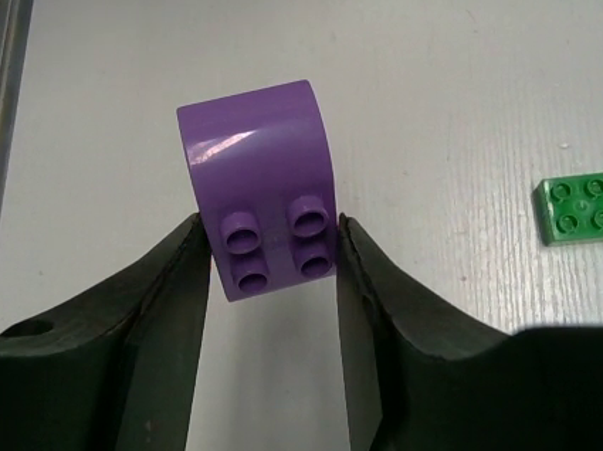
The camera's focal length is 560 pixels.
Prompt: When adding a border on one side to centre the green square at (576, 204), which side is left without a border, left or right?
Response: Left

Prompt: Does the green square at (576, 204) fail to be farther from the camera than the small purple studded plastic brick at (256, 145)?
Response: No

Prompt: From the camera's viewpoint, would 'go left of the green square at (576, 204)' be a good hint for finding the small purple studded plastic brick at (256, 145)?
Response: Yes

